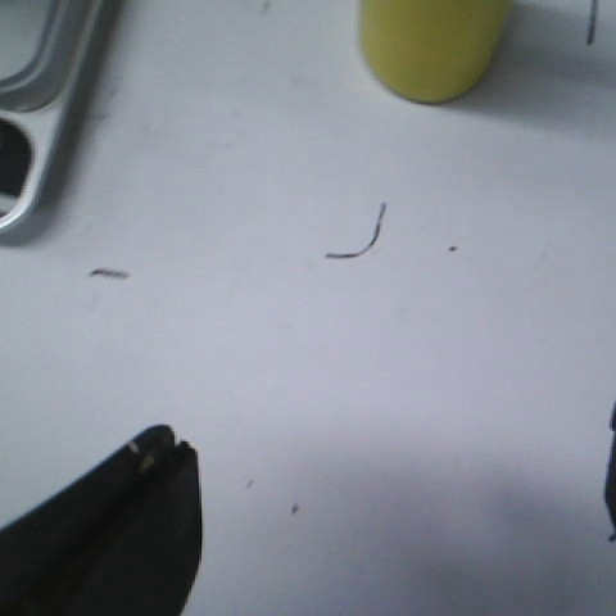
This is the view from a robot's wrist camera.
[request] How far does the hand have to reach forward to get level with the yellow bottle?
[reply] 178 mm
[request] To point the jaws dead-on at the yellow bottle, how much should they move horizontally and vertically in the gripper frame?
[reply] right: 13 mm; up: 74 mm
